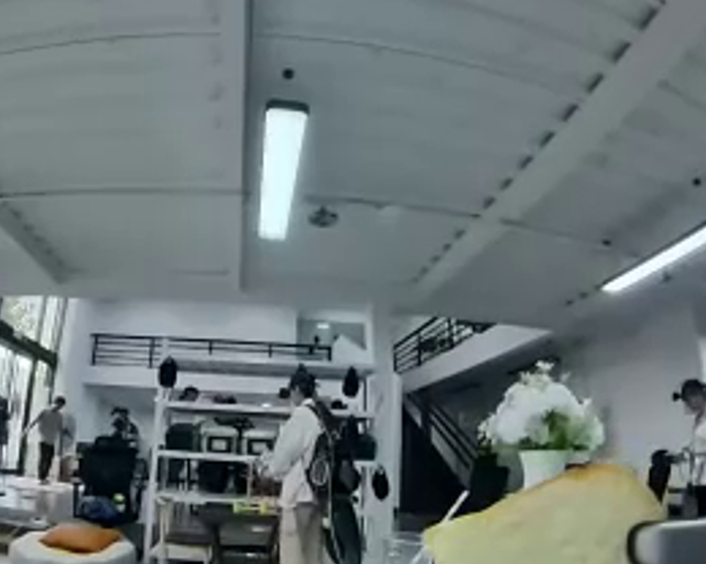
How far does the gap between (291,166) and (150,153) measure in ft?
3.323

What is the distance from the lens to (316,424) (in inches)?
93.50

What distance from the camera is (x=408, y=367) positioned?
17.662ft

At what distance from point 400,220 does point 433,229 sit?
0.317 meters

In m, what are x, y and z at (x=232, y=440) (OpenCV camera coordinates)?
(-0.972, 1.310, 3.114)

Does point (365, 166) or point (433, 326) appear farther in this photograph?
point (433, 326)

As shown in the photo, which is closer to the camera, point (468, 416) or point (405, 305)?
point (405, 305)

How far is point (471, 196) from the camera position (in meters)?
3.221

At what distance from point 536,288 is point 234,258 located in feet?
10.674

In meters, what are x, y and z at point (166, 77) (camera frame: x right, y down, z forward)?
(-0.914, -1.143, 2.016)

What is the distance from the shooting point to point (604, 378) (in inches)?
191.65

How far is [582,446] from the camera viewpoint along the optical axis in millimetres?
614

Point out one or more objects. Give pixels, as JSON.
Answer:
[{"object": "bread", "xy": [574, 559]}]

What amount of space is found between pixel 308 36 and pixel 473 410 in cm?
475.7

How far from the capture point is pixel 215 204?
308.7 cm

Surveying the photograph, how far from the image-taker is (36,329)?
3.847 metres

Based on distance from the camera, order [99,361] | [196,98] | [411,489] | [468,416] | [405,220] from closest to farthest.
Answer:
1. [196,98]
2. [405,220]
3. [99,361]
4. [411,489]
5. [468,416]

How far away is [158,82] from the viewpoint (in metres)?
2.031
